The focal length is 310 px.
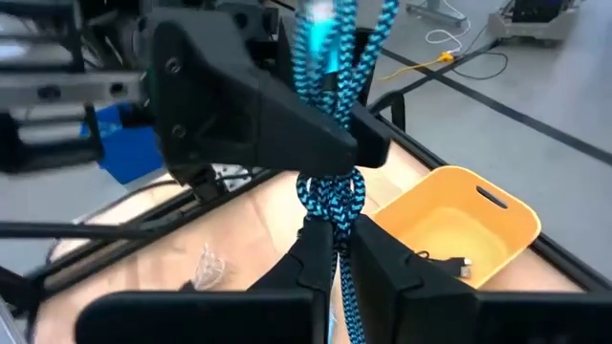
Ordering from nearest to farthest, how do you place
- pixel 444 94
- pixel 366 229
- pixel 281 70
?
pixel 366 229
pixel 281 70
pixel 444 94

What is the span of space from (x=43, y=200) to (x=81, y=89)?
3.00 meters

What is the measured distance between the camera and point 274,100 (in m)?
0.10

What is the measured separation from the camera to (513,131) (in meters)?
1.70

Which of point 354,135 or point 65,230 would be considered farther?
point 65,230

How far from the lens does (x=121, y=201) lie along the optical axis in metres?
0.70

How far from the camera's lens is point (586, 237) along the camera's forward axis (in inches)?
48.24

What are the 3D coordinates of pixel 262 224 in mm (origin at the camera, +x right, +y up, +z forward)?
(-80, -90, 557)

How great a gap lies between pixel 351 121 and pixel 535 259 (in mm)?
431

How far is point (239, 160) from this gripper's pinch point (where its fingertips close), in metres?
0.04

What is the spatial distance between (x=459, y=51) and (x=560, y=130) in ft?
3.49

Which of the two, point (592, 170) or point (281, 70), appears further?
point (592, 170)

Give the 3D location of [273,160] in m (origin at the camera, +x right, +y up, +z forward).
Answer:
(-0.011, 0.005, 0.106)

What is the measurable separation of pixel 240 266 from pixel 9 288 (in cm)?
39.3

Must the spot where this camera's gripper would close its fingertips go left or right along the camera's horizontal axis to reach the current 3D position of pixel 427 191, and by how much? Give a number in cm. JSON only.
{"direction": "right", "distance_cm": 16.6}

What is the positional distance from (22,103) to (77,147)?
0.089 ft

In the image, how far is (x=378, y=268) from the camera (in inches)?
2.71

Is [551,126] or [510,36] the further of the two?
[510,36]

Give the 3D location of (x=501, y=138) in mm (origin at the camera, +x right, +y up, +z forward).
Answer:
(1069, 198, 1685)

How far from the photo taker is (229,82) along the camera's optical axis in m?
0.10

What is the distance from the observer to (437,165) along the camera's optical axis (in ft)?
1.72

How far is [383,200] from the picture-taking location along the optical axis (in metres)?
0.53

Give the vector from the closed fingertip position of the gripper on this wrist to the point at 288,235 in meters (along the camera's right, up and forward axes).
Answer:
(-0.043, -0.086, 0.418)

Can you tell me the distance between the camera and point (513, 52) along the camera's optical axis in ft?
7.21

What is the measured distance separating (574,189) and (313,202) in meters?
1.75

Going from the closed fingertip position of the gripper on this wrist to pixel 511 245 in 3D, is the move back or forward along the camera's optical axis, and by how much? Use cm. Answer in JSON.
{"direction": "forward", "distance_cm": 28.9}

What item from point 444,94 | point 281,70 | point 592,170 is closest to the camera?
point 281,70
